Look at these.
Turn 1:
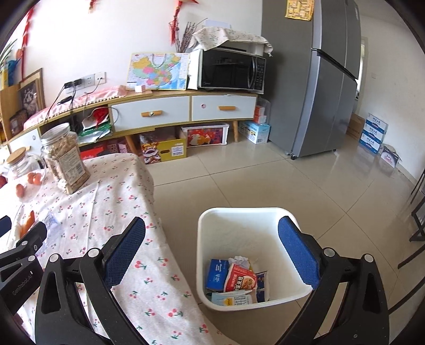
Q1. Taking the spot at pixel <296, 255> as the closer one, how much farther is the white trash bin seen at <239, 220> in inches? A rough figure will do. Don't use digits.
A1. twelve inches

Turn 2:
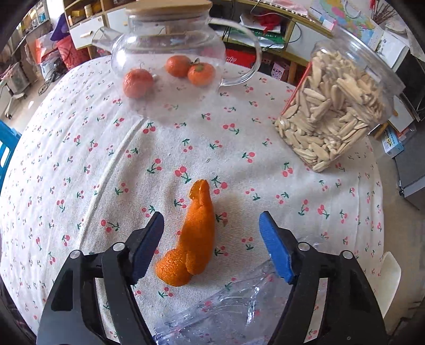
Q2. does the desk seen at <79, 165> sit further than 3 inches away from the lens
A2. yes

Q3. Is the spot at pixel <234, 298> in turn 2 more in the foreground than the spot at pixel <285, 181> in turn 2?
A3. yes

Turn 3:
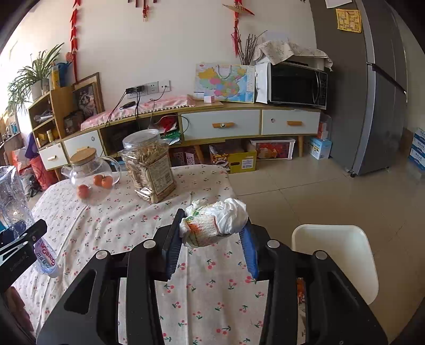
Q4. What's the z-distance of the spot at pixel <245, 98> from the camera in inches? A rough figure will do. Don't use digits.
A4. thirty-nine inches

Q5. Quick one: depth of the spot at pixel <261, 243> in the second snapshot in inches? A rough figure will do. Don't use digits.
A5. five inches

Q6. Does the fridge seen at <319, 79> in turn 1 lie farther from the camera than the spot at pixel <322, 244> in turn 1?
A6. yes

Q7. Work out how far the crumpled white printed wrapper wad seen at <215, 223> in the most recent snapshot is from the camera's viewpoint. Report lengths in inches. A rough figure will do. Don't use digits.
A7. four inches

